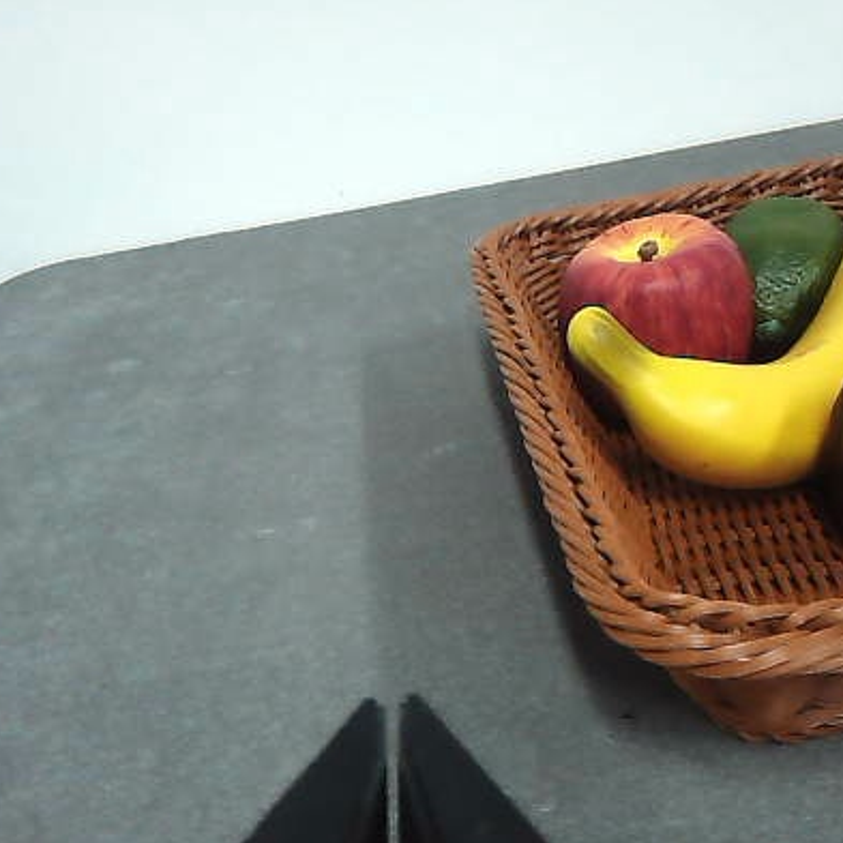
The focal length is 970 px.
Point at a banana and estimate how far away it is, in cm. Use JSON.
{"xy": [728, 425], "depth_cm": 29.5}
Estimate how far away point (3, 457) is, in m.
0.459
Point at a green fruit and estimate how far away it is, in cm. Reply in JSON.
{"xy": [790, 239], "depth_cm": 37.1}
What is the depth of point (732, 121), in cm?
69.8
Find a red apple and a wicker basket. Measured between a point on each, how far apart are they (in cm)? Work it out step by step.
Red apple: pixel (670, 275), depth ≈ 33.0 cm
Wicker basket: pixel (743, 618), depth ≈ 20.4 cm
Difference across the image ≈ 10.2 cm
Depth difference = 33.0 − 20.4 = 12.6 cm
Straight-line distance = √(difference across the image² + depth difference²) = √(10.2² + 12.6²) = 16.2 cm
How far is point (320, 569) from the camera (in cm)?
34.8
